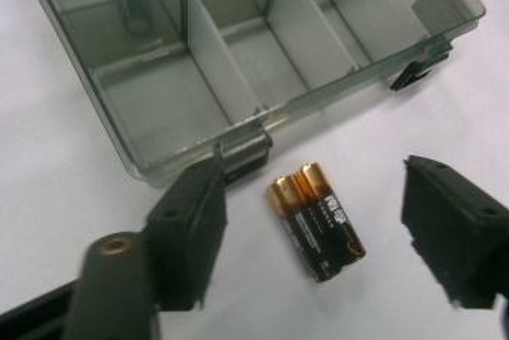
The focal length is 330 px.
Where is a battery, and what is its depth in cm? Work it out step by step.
Pixel: (322, 264)
Endpoints: (276, 180), (330, 278)
Apparent size = √((330 - 276)² + (278 - 180)²) = 112 px
Real size ≈ 4.9 cm
Depth = focal length · real size / apparent size = 330 · 4.9 / 112 = 14.4 cm
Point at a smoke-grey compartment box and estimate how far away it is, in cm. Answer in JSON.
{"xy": [212, 57], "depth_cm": 14.1}
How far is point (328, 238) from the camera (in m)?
0.147
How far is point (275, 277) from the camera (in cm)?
14.9
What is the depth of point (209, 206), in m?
0.077
